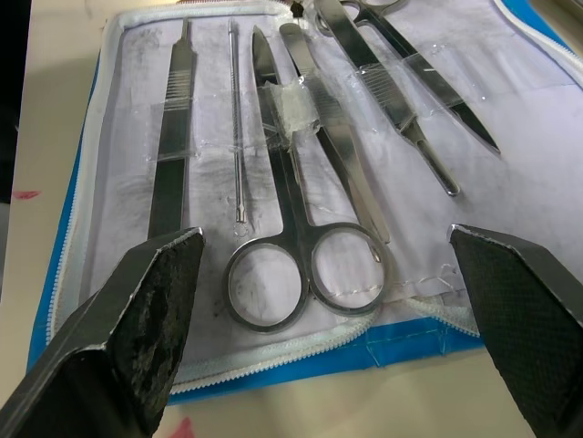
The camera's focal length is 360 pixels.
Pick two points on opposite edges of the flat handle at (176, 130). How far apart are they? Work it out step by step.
Actual size ≈ 1.1 cm
Edges: (161, 128), (189, 132)
Size in pixels = √((189 - 161)² + (132 - 128)²) = 28 px
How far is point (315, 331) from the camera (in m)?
0.093
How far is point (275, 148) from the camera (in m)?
0.124
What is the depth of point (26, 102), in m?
0.144
